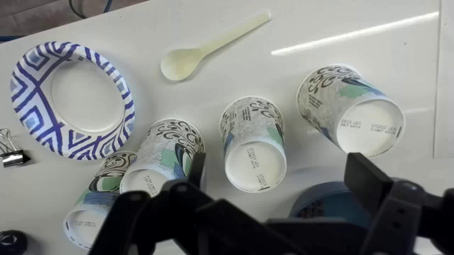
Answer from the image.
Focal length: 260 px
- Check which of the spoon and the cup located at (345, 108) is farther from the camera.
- The spoon.
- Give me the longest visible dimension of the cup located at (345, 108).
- About 5.0 inches.
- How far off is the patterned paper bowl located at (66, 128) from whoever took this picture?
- About 14.4 inches.
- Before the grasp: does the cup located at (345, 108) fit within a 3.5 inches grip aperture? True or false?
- True.
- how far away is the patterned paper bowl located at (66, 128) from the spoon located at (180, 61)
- About 7.5 inches.
